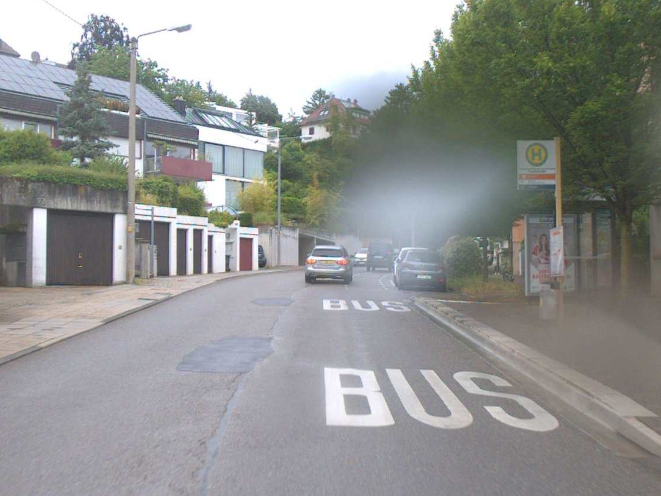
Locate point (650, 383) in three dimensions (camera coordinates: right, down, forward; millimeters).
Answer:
(3384, 1365, 10053)

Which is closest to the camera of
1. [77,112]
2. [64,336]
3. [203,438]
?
[203,438]

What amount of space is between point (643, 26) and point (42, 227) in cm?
2039

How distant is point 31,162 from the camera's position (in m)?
30.7

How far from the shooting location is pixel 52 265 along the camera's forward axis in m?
30.5

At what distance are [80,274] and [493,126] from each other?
53.2 feet

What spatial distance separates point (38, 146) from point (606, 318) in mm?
23606

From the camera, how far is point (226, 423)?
8.23 meters

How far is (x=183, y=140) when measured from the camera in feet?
215

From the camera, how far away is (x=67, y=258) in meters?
30.8

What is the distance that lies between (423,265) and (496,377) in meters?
22.1

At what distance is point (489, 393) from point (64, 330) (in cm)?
835

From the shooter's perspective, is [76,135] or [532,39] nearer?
[532,39]

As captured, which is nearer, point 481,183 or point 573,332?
point 573,332

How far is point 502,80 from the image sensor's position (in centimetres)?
1789

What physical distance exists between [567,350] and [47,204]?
21.3m

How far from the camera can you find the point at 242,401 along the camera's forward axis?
9.39 m

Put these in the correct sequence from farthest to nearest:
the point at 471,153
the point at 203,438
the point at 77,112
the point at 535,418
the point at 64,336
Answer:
1. the point at 77,112
2. the point at 471,153
3. the point at 64,336
4. the point at 535,418
5. the point at 203,438

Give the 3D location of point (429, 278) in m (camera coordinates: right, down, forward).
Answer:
(3.51, 1.04, 33.82)

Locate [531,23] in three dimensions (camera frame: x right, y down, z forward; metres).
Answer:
(3.66, -3.90, 17.32)

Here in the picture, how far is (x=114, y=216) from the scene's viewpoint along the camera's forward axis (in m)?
32.0

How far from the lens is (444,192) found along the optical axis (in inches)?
1342

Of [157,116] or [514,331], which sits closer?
[514,331]
